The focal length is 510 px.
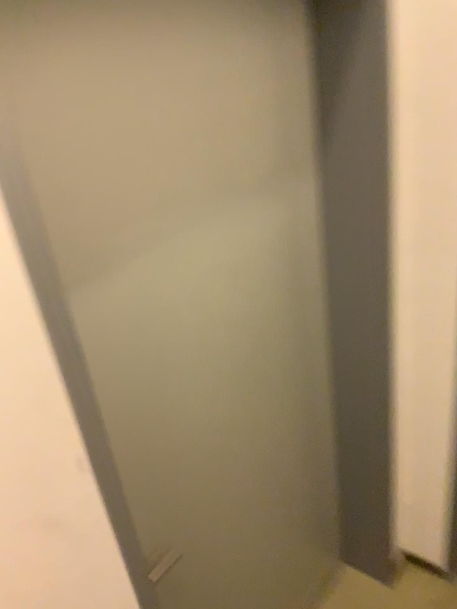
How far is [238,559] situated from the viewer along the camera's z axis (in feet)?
4.57

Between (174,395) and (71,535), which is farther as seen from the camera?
(174,395)

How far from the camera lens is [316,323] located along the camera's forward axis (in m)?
1.53

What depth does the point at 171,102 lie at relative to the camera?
3.09 feet

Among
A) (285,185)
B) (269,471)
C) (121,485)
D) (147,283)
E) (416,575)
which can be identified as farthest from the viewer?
(416,575)

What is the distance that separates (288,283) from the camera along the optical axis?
1241 millimetres

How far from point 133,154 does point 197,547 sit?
36.9 inches

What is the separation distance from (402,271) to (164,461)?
2.82 ft

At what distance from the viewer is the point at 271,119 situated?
3.66 feet

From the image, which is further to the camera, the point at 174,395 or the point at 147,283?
the point at 174,395

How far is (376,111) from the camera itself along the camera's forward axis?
131 centimetres

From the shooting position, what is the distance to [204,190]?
40.9 inches

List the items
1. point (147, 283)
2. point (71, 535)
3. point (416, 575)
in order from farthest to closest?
point (416, 575) → point (147, 283) → point (71, 535)

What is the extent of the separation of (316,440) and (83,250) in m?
1.19

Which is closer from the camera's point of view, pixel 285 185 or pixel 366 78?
pixel 285 185

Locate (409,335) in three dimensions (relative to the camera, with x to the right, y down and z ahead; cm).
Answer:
(54, 11, 152)

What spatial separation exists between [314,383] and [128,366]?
0.81m

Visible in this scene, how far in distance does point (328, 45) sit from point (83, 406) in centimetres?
102

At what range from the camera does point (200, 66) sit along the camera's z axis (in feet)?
3.27

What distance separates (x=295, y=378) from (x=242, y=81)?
2.42ft

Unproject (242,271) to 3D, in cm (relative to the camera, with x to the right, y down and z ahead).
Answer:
(3, -6, 113)

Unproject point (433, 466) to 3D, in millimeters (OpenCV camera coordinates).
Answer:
(682, 558, 1695)

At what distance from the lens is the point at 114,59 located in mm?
833
